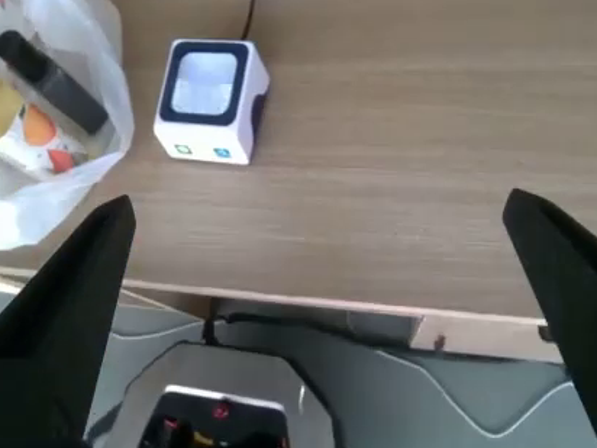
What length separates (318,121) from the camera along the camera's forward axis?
1.692 feet

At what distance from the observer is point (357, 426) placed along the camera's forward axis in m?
1.06

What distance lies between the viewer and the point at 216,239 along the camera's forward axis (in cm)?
48.5

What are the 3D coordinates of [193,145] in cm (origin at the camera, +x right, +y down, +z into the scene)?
(-11.0, -8.1, 49.1)

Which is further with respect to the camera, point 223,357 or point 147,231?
point 223,357

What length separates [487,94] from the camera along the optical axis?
1.632 feet

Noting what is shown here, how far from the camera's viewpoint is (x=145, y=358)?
1.19 meters

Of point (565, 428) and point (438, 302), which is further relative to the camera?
point (565, 428)

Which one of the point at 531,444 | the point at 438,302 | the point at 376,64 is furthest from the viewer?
the point at 531,444

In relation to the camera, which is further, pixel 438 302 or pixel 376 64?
pixel 376 64

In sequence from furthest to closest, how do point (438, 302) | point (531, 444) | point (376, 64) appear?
point (531, 444) > point (376, 64) > point (438, 302)

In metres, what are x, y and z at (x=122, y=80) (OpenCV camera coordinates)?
(-0.205, -0.167, 0.547)

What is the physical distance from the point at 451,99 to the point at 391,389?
0.77 m

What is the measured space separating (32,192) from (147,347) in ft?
2.68

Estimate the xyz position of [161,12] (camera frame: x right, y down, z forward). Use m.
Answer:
(-0.176, -0.271, 0.604)

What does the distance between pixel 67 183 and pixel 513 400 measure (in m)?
1.00

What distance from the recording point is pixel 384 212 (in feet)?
1.54

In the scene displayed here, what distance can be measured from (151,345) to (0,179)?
0.77m

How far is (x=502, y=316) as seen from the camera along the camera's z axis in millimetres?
422

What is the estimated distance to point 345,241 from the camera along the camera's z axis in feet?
1.53

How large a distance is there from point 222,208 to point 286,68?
18.0 cm

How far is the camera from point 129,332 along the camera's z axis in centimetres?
120.5

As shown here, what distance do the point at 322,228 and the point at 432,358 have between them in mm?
750
